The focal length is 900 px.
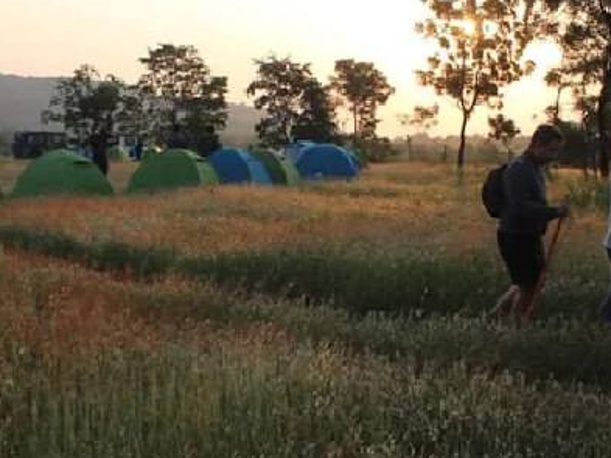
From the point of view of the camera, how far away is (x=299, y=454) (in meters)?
3.95

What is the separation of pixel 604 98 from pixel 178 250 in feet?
62.4

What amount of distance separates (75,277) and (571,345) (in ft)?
17.7

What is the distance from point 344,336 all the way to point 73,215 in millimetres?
10311

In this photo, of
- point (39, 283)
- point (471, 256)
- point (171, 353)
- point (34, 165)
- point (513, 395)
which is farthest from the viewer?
point (34, 165)

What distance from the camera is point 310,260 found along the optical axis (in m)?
11.2

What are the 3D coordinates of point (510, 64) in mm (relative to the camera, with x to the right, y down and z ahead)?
(9780, -7858, 42087)

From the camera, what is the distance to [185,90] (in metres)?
74.7

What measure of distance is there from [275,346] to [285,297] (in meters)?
3.94

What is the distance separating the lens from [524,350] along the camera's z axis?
674 cm

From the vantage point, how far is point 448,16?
4257 cm

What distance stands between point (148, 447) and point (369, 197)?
20081 mm

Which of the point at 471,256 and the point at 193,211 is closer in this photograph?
the point at 471,256

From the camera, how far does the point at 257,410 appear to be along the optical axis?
4374 mm

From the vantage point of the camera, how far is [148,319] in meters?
7.52

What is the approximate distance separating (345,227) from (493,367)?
8.54 m

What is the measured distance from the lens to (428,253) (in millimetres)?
11341

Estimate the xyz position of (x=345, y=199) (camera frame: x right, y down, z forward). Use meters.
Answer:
(1.03, -0.75, 22.76)

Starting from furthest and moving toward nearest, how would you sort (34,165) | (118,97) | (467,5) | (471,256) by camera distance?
(118,97)
(467,5)
(34,165)
(471,256)

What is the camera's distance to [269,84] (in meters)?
71.3

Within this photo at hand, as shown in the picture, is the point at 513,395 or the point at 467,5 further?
the point at 467,5

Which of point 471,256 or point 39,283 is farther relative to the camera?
point 471,256

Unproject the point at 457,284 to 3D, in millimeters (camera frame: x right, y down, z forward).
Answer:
(1696, 624, 9955)
